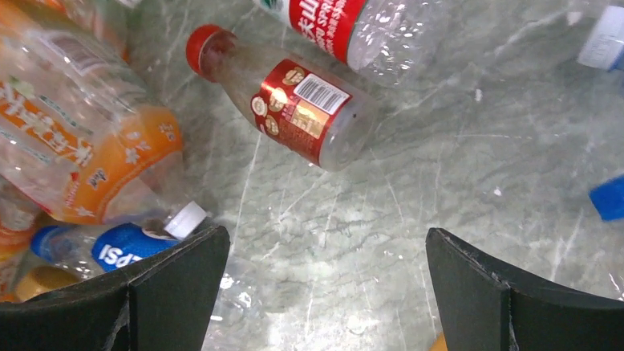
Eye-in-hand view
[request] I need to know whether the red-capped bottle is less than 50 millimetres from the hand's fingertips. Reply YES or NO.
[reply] NO
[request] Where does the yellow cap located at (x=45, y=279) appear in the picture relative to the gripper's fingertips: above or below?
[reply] The yellow cap located at (x=45, y=279) appears below the gripper's fingertips in the picture.
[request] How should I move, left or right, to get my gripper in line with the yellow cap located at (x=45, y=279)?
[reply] The answer is left.
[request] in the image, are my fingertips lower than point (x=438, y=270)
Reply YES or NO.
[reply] NO.
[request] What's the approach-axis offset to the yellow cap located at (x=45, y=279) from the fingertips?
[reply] That'd be 52 millimetres.
